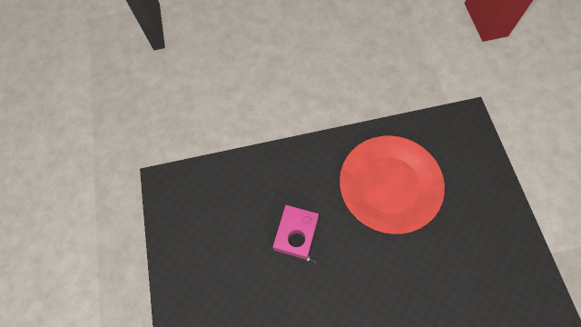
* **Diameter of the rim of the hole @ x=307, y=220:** 2.2 centimeters
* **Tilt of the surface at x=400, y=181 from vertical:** 90 deg
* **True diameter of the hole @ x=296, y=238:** 4.3 centimeters
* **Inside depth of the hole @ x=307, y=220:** 0.5 centimeters
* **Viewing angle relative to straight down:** 22 deg
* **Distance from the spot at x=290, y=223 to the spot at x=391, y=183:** 29.0 centimeters
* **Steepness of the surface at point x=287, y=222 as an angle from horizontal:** 0 deg
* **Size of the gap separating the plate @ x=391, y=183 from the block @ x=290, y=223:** 7.6 centimeters
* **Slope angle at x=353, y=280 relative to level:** 0 deg
